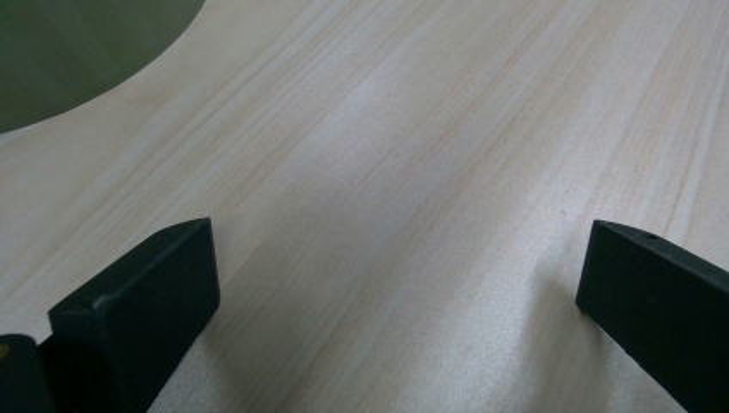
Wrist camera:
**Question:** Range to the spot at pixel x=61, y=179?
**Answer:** Somewhere near 114mm.

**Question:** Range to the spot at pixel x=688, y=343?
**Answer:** Somewhere near 62mm.

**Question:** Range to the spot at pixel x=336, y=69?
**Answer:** Somewhere near 135mm.

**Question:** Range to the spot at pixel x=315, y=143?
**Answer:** Somewhere near 120mm.

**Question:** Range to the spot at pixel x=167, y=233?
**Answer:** Somewhere near 75mm.

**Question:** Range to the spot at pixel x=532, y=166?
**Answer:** Somewhere near 117mm.

